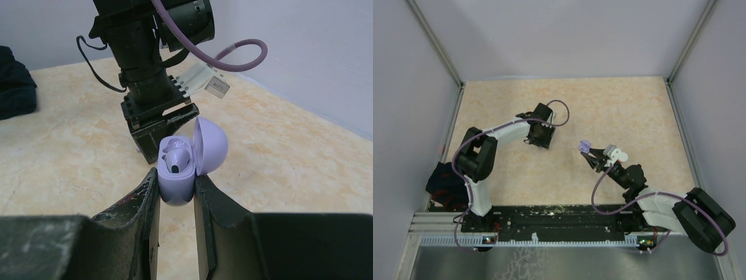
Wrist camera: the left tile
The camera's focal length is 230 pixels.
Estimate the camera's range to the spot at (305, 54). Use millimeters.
About 570 millimeters.
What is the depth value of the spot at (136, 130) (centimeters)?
About 30.7 centimeters.
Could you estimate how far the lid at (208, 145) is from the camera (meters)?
About 0.118 meters.
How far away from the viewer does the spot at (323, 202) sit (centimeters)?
About 36.0 centimeters.
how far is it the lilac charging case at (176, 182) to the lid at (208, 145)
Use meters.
About 0.025 meters.
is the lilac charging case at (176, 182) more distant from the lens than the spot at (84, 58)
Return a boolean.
False
